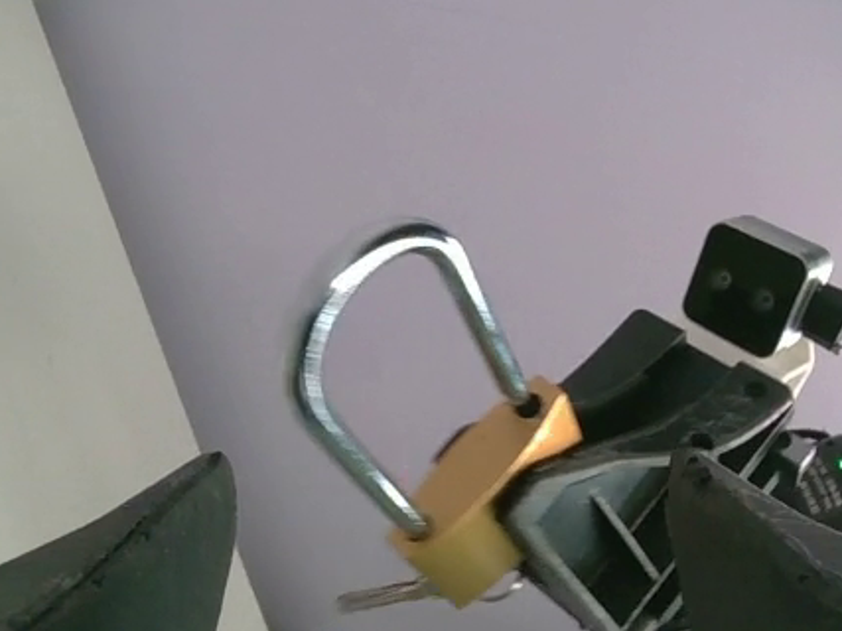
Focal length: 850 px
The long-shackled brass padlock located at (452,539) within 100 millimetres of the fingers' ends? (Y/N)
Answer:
Y
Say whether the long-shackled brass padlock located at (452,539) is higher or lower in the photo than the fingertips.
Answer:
lower
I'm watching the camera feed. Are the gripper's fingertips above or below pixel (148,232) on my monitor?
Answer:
below
